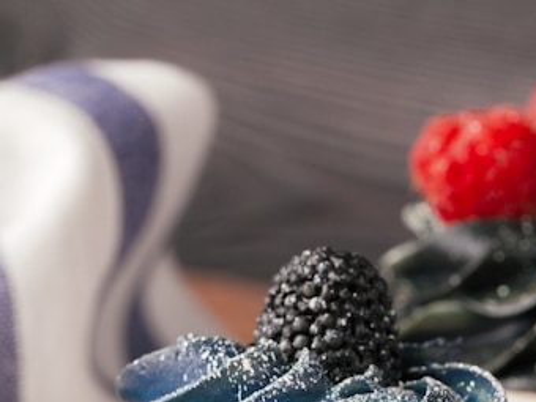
Of the blackberry at (333, 314) and the surface at (535, 320), the more remote from the camera is the surface at (535, 320).
In this image, the depth of the surface at (521, 169) is roughly 0.436 metres.
Looking through the camera, the surface at (284, 399) is about 0.333 metres away.
The camera depth at the surface at (275, 372) is 0.339 metres.
